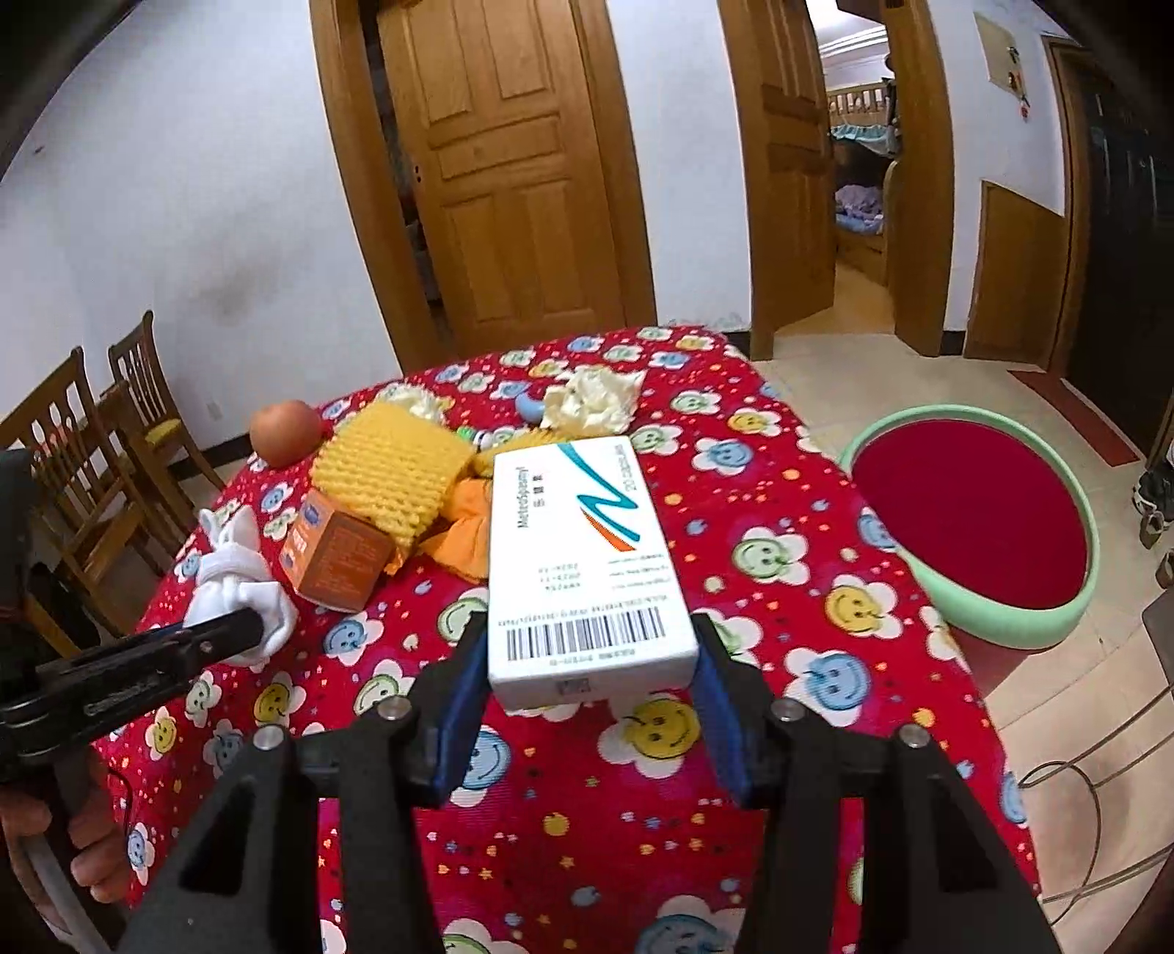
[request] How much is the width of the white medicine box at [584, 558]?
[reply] 1.9 inches
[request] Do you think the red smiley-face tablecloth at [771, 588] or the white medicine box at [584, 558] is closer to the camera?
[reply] the white medicine box
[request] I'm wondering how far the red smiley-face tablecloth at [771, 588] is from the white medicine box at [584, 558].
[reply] 4.6 inches
